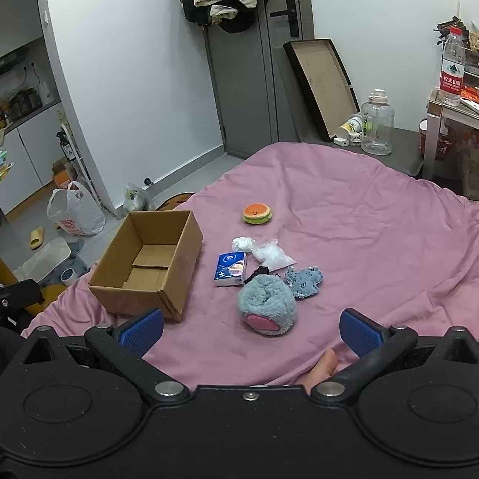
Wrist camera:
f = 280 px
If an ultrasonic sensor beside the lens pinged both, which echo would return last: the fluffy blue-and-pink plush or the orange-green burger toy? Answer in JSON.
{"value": "the orange-green burger toy"}

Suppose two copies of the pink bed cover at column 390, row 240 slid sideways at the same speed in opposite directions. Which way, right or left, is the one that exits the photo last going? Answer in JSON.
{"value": "left"}

